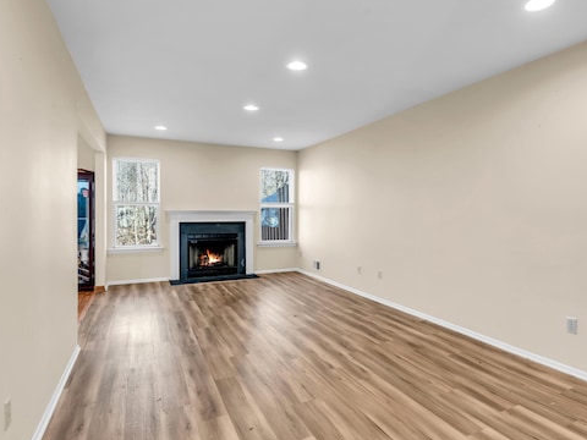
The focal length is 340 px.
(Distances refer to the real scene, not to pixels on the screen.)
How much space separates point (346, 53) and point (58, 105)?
2186mm

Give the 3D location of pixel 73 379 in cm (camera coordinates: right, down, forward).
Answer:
(-164, 120, 272)

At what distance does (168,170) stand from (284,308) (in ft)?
11.4

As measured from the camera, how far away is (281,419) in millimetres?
2129

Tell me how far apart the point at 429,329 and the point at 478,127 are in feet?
7.19

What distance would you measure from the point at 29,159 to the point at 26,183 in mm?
145

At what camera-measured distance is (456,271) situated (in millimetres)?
3608

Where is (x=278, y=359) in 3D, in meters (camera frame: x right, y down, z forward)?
(-0.12, 1.20, 2.98)

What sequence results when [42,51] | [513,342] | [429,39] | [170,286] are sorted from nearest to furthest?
[42,51]
[429,39]
[513,342]
[170,286]

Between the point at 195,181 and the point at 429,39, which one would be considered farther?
the point at 195,181

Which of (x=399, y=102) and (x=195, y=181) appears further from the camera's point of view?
(x=195, y=181)

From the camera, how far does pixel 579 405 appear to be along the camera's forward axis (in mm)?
2175

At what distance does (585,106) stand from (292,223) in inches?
214

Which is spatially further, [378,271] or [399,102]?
[378,271]

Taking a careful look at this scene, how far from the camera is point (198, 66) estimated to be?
10.3 feet

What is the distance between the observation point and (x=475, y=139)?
3.38 m

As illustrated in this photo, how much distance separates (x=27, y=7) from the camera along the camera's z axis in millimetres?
1845

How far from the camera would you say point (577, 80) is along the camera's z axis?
255 centimetres

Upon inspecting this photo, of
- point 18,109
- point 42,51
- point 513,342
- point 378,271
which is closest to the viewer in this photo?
point 18,109

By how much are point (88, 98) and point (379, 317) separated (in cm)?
420

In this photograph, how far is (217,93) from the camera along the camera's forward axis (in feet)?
12.5

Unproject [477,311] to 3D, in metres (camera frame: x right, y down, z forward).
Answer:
(1.88, 0.92, 3.38)

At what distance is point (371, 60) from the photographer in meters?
2.92
